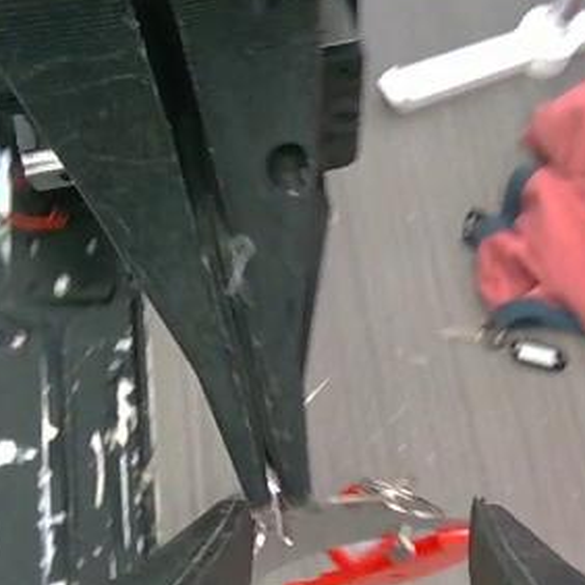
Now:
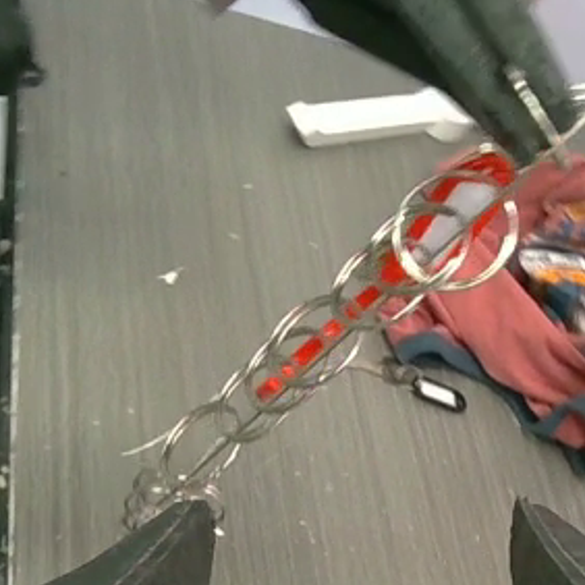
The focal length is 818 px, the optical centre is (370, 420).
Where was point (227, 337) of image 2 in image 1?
[331, 321]
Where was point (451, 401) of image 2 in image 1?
[550, 361]
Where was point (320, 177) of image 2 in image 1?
[417, 143]
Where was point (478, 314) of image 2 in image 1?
[574, 273]
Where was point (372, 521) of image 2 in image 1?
[472, 487]
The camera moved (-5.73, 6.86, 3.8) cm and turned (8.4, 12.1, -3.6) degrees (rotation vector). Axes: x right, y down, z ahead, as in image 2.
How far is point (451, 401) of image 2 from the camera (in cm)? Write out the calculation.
Same point in image 1: (550, 361)
Lens distortion: small
Without the rotation = (550, 361) rotated by (-8.4, -12.1, 3.6) degrees = (374, 487)
Shift in y = 487 - 401 = 86 px
Pixels from centre = 487 - 420 = 67 px
Depth = (focal length × move down - pixels from centre × move ahead) / shift = (818 × 6.86 - 67 × 3.8) / 86 = (5611.48 - 254.6) / 86 = 5356.88 / 86 = 62.3 cm
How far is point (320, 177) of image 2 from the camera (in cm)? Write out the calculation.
Same point in image 1: (417, 143)
Lens distortion: small
Without the rotation = (417, 143) rotated by (-8.4, -12.1, 3.6) degrees = (258, 268)
Shift in y = 268 - 177 = 91 px
Pixels from centre = 268 - 420 = -152 px
Depth = (focal length × move down - pixels from centre × move ahead) / shift = (818 × 6.86 - (-152) × 3.8) / 91 = (5611.48 - (-577.6)) / 91 = 6189.08 / 91 = 68.0 cm
